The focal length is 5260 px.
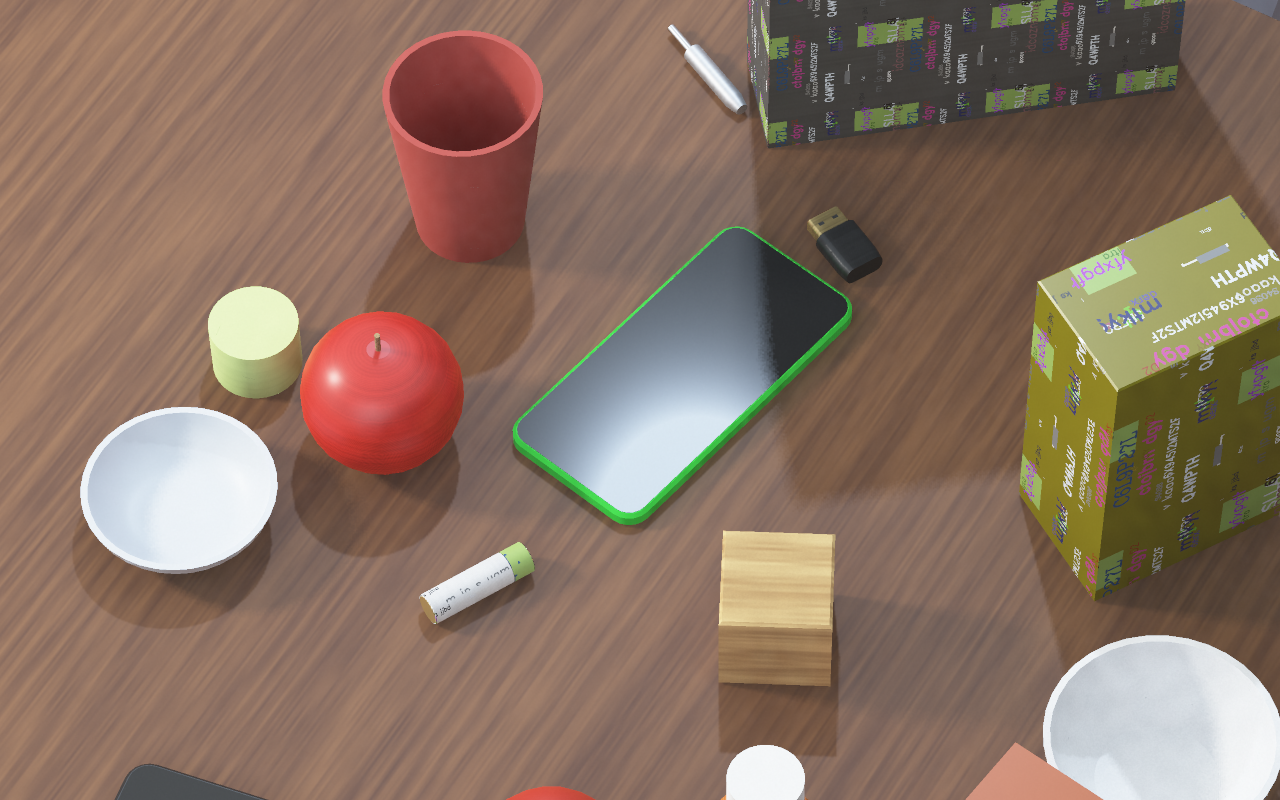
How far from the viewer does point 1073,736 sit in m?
2.202

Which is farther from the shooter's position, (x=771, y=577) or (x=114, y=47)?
(x=114, y=47)

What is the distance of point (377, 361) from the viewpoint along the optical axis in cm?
225.5

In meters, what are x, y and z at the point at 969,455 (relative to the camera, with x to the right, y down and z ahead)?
(0.144, 0.024, 2.303)

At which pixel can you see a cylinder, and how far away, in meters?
(255, 342), 2.306 meters

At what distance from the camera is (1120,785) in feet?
7.222

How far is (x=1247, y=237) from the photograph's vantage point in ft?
7.130

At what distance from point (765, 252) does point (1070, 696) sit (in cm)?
27.7

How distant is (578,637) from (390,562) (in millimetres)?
90

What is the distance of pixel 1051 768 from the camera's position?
2.127 m

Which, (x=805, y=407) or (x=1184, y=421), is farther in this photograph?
(x=805, y=407)

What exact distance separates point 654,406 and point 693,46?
0.664 feet

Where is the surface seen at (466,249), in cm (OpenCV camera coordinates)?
(-7.8, -6.7, 235.5)

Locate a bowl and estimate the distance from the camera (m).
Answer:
(179, 489), 2.292 m

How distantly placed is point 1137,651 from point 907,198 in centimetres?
28.1

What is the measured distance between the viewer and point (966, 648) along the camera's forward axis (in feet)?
7.368

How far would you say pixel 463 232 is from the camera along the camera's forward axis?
7.684ft

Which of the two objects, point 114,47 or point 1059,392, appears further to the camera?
point 114,47

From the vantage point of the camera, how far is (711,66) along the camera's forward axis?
2.418 m
